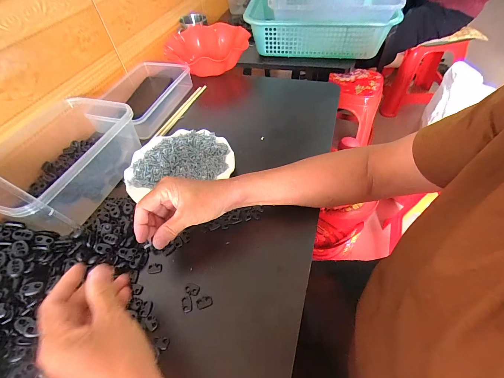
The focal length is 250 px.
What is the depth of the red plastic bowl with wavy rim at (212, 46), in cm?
68.7
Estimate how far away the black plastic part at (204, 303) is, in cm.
31.1
